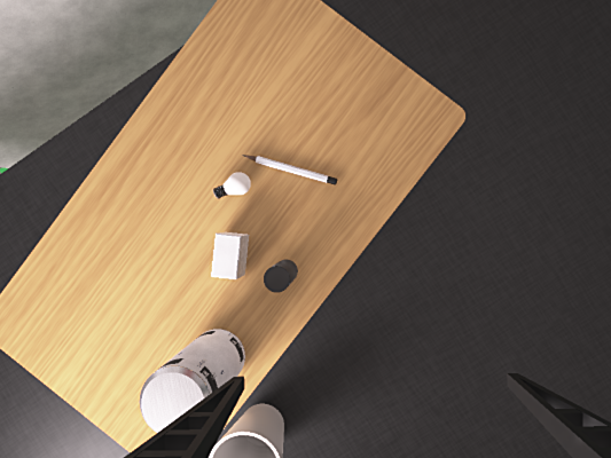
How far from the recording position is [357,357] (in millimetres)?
457

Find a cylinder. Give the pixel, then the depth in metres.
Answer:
(280, 275), 0.402 metres

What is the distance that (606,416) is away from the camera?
0.42 m

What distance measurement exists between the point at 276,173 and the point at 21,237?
0.33 metres

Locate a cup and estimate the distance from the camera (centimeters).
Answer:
[249,455], 45.5 centimeters

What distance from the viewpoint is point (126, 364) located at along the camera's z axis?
1.613ft

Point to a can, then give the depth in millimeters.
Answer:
[190,377], 354 millimeters

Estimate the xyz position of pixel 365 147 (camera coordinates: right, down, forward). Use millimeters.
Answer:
(73, -98, 446)

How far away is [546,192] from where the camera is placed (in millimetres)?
423

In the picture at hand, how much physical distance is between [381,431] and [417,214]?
10.36 inches

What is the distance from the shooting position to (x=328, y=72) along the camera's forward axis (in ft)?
1.47

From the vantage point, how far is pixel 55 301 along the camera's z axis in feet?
1.64

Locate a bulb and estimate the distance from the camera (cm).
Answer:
(233,186), 44.1 cm

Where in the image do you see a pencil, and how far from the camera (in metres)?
(292, 170), 0.450 metres

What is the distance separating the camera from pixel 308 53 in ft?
1.48

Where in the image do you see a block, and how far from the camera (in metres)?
[229,255], 0.434 metres

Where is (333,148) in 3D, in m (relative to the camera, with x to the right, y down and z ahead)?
(0.036, -0.097, 0.451)

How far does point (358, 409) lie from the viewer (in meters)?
0.46
